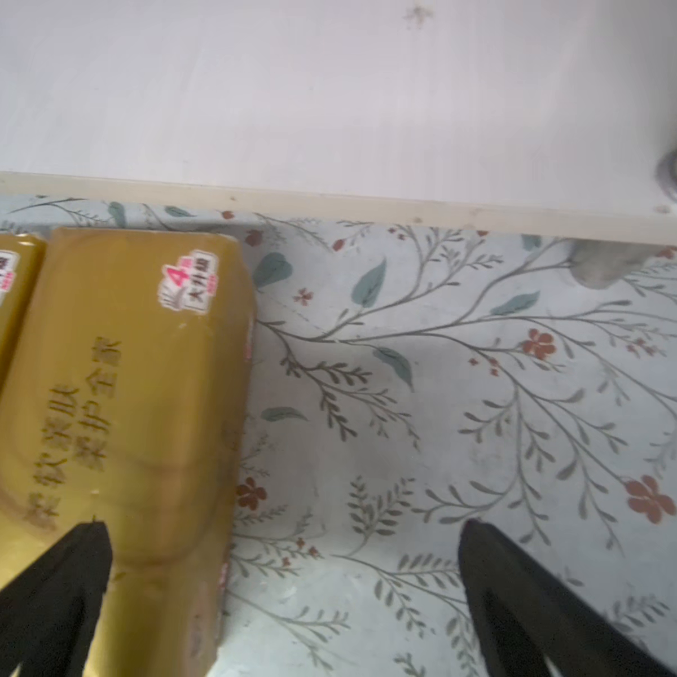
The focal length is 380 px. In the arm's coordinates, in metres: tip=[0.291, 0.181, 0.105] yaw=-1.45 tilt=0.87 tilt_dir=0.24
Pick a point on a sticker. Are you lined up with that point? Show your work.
Sticker: pixel (189, 280)
Where the gripper would land, going straight down: (311, 528)
Gap right in the picture: about -0.039 m
Gap up in the picture: about 0.083 m
Picture right, in the arm's axes = (cos(yaw), sin(yaw)) = (cos(-1.45), sin(-1.45)) = (0.121, -0.993)
Picture up, in the arm's axes = (-sin(yaw), cos(yaw)) = (0.993, 0.121)
Move = gap right * picture right + gap up * picture up = -0.039 * (0.121, -0.993) + 0.083 * (0.993, 0.121) = (0.078, 0.049) m
Target = tip + move = (0.291, 0.181) + (0.078, 0.049) = (0.369, 0.230) m
Distance to move = sqrt(0.078^2 + 0.049^2) = 0.092 m
Lined up (within 0.02 m)? 0.092 >= 0.02, so no
